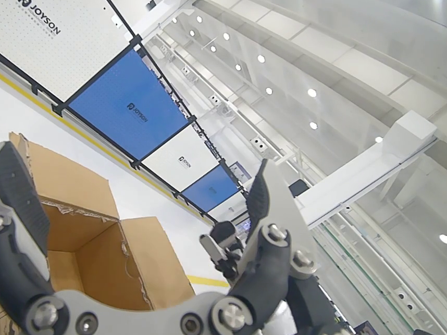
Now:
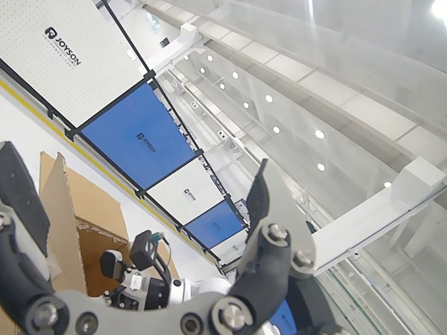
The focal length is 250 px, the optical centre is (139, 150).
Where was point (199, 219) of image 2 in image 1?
[195, 185]
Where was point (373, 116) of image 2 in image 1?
[366, 72]
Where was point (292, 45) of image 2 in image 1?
[283, 0]
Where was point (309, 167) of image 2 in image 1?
[302, 126]
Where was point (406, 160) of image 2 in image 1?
[398, 114]
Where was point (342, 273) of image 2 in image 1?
[334, 226]
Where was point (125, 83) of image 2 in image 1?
[111, 51]
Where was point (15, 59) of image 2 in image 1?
out of view
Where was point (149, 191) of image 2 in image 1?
[144, 161]
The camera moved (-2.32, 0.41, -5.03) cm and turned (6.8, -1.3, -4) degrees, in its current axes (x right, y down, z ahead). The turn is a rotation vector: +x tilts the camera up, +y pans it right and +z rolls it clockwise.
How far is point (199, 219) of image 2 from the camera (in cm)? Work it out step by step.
Match in image 1: (195, 185)
Lens distortion: small
Without the rotation = (195, 185) rotated by (-6.8, 1.3, 4) degrees = (199, 220)
Parallax in y = 220 - 219 = 1 px, too small to triangulate
Depth by eye ≈ 467.9 cm
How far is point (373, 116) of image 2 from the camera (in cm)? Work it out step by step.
Match in image 1: (366, 72)
Lens distortion: too large to triangulate
Depth by eye ≈ 654.5 cm
